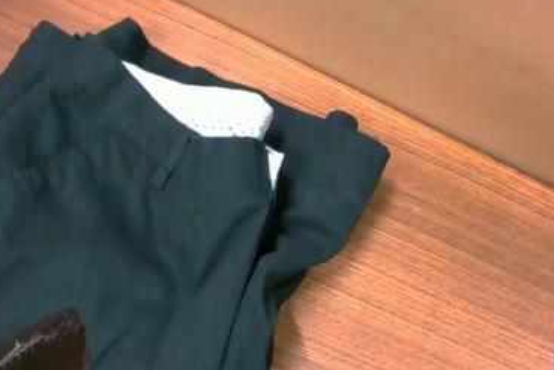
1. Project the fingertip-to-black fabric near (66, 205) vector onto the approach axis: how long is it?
21.0 centimetres forward.
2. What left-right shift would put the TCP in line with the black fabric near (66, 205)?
17.5 centimetres left, roughly.
